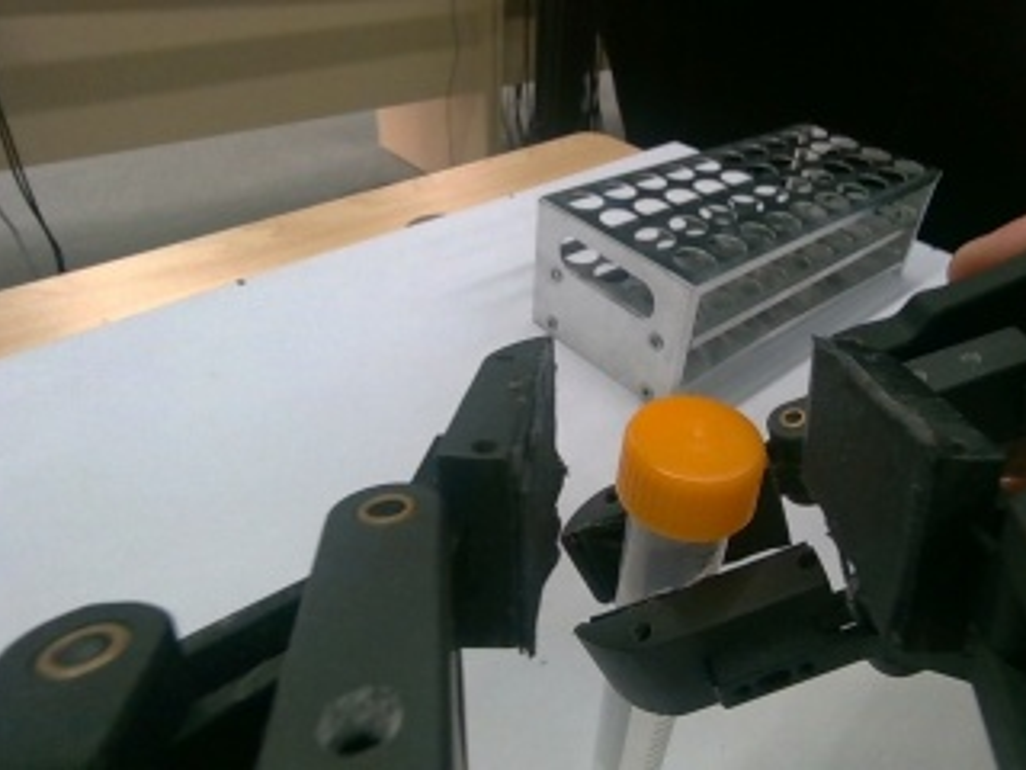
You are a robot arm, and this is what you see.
If the orange cap at (690, 473) must end up exactly halfway across the photo, which way does it travel, right or left?
left
Suppose a robot must pull the perforated metal rack at (703, 248), not push it, so it lines up with the image centre. Which side of the perforated metal rack at (703, 248) should the gripper hold, right or left?
left
To look directly at the perforated metal rack at (703, 248), should a person facing the camera head-on turn right or left?
left
